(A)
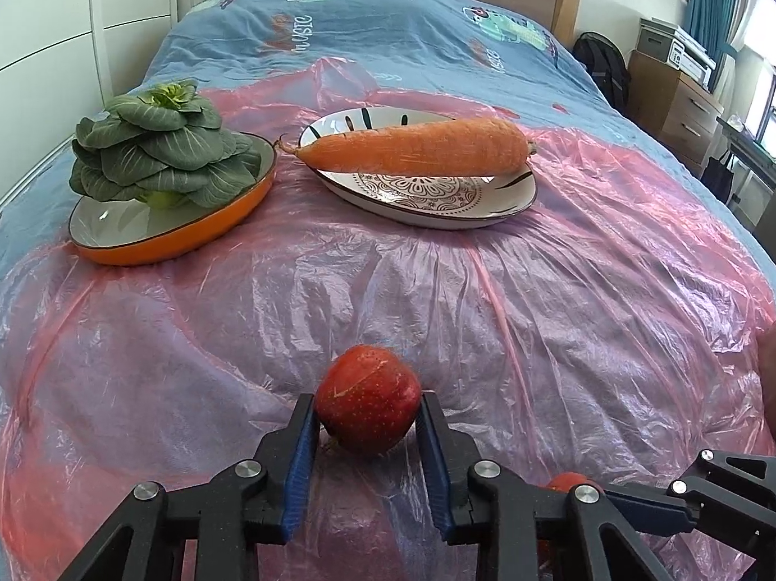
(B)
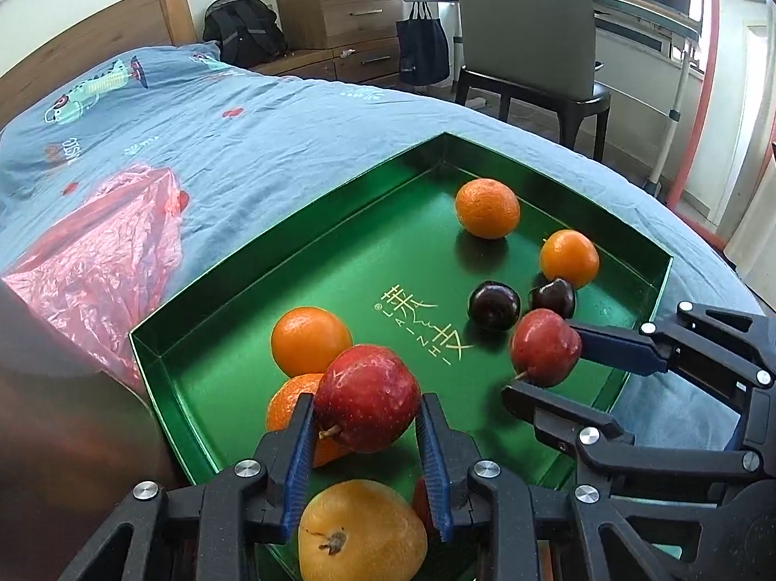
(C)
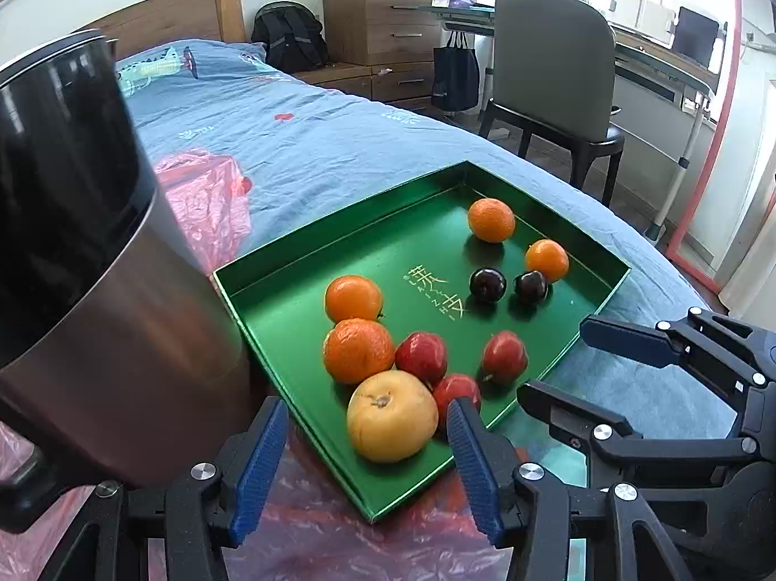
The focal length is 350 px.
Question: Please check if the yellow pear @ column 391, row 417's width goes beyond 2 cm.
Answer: yes

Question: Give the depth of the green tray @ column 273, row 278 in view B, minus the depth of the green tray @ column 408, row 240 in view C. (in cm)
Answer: -8.5

